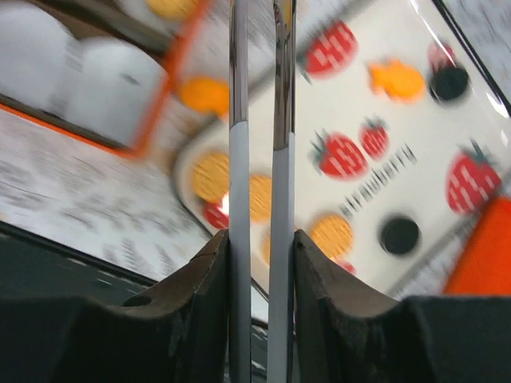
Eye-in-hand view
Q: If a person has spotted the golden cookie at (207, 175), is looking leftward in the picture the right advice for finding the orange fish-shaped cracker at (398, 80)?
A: No.
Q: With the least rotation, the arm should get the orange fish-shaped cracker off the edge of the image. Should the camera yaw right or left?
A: Left.
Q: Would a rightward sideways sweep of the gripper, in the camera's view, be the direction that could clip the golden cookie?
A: No.
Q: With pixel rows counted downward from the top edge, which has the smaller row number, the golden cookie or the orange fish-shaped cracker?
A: The orange fish-shaped cracker.
